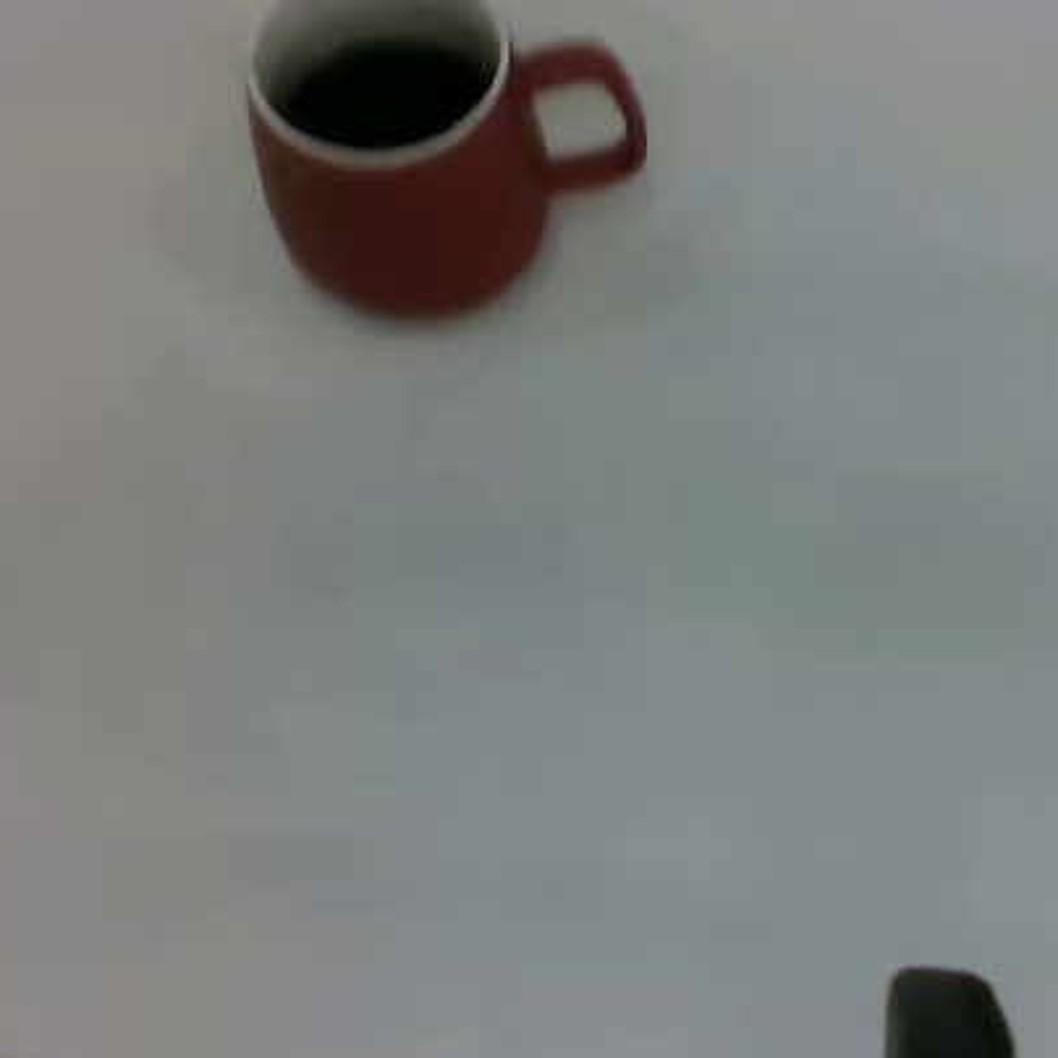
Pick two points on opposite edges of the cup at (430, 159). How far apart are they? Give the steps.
Actual size ≈ 14.3 cm
Edges: (255, 159), (645, 159)
Size in the image = 645 - 255 = 390 px
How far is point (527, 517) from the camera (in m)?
0.540
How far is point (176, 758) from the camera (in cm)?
50.7
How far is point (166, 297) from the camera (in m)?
0.568
